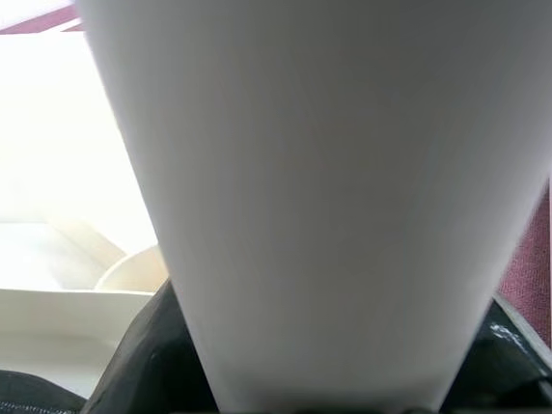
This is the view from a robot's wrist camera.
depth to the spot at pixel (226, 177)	50 millimetres
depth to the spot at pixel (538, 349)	66 millimetres
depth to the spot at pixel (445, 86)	43 millimetres
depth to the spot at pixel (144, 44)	45 millimetres
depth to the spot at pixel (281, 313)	60 millimetres
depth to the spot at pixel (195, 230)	57 millimetres
